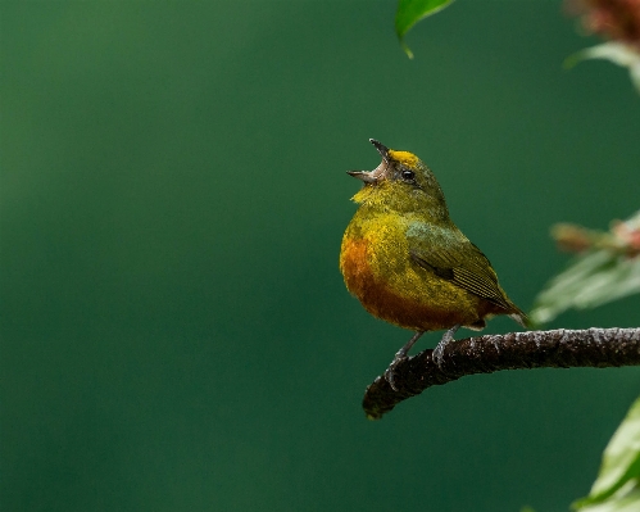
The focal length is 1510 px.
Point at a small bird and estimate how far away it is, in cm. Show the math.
Position in the image: (417, 257)
Edge pixels: (371, 139), (455, 329)
Size in pixels = sqrt((455 - 371)^2 + (329 - 139)^2) = 208 px
True size ≈ 7.8 cm
Distance from the camera = focal length * true size / size in pixels = 1510 * 7.8 / 208 = 56.6 cm
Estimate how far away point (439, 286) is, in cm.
55.4
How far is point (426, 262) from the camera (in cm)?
56.1
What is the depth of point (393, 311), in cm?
54.8
